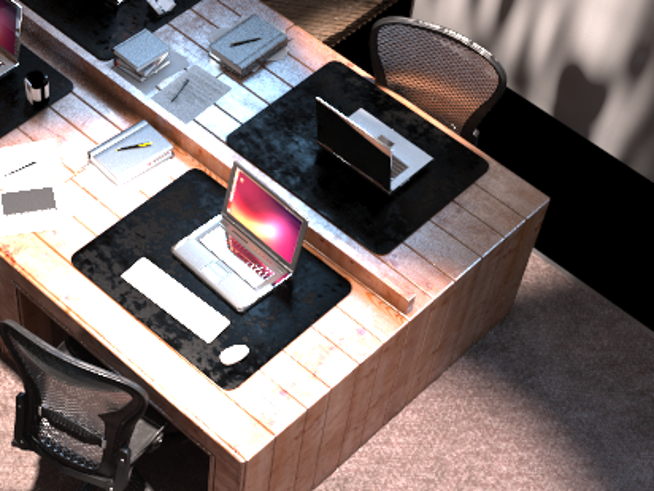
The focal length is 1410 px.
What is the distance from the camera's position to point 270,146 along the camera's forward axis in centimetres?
568

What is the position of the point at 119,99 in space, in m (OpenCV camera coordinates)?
(-0.85, -0.59, 5.76)

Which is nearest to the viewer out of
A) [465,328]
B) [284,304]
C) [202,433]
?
[202,433]

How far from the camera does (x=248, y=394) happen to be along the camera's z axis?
16.1ft

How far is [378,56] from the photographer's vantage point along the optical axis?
232 inches

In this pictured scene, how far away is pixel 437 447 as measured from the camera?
18.8 ft

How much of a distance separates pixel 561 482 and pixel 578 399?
42cm

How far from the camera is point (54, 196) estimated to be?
17.7ft

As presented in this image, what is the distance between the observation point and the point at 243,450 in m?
4.77

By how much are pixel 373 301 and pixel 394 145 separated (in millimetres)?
754

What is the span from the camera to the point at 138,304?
5114 mm

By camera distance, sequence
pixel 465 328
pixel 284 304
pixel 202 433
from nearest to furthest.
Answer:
pixel 202 433, pixel 284 304, pixel 465 328

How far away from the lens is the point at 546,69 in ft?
22.0

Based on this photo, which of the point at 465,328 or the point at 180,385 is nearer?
the point at 180,385

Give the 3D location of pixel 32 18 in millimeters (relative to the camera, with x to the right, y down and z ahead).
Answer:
(-1231, -946, 5904)

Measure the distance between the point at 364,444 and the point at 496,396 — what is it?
0.62 meters

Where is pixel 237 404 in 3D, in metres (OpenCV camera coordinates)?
(-0.31, 0.55, 4.89)

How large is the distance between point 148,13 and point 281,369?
1911mm

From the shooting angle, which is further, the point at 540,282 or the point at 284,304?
the point at 540,282

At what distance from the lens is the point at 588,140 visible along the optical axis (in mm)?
6954

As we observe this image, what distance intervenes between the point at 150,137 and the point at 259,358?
1106 mm

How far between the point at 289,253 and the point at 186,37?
4.32 ft

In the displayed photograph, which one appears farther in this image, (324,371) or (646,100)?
(646,100)
